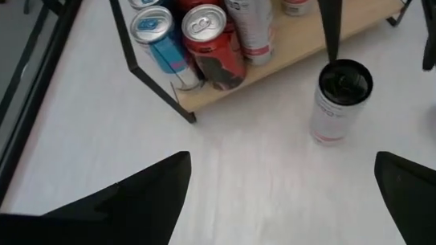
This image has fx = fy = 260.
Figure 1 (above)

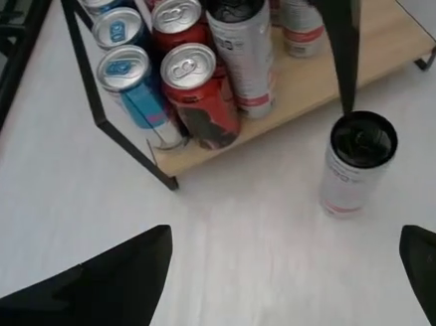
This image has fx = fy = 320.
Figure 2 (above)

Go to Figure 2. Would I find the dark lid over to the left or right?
right
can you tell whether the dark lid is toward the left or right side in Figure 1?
right
